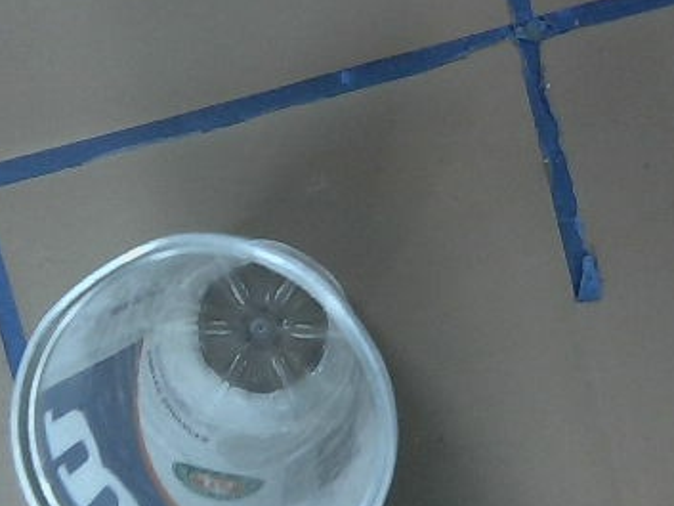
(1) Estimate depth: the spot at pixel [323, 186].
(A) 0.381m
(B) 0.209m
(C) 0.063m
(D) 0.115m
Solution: A
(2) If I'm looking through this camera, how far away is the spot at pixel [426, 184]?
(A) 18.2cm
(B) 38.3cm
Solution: B
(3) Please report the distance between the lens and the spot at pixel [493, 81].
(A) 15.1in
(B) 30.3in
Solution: A
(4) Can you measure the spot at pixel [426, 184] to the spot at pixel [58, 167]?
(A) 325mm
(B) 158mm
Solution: B
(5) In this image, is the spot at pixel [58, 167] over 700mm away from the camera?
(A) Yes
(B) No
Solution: B
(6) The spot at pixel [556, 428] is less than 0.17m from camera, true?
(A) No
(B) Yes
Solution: A
